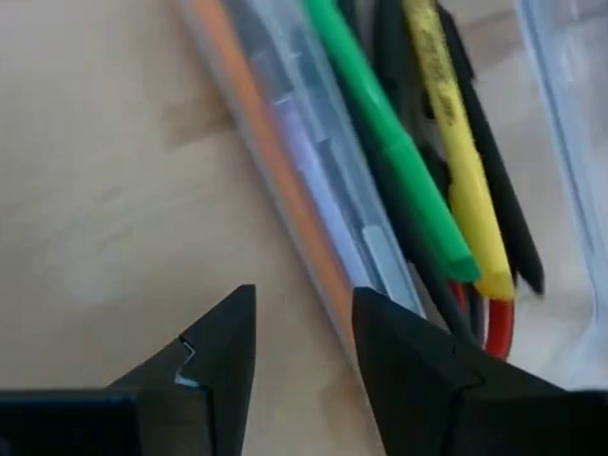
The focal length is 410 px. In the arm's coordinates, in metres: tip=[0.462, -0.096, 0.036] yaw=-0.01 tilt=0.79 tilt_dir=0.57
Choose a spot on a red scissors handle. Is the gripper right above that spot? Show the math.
Red scissors handle: at (497, 316)
Spot straight below the gripper: (254, 296)
Offset right in the image ≈ 0.085 m
Offset up in the image ≈ -0.010 m
Image right, in the arm's axes = (cos(yaw), sin(yaw)) = (cos(-0.01), sin(-0.01)) = (1.000, -0.010)
Image up, in the arm's axes = (-sin(yaw), cos(yaw)) = (0.010, 1.000)
Move = offset right × image right + offset up × image up = 0.085 × (1.000, -0.010) + (-0.010) × (0.010, 1.000) = (0.085, -0.011) m
Goal = tip + move = (0.462, -0.096) + (0.085, -0.011) = (0.547, -0.107) m
Length of the move = √(0.085² + (-0.011)²) = 0.086 m
Lined up (within 0.02 m)? 0.086 ≥ 0.02, so no
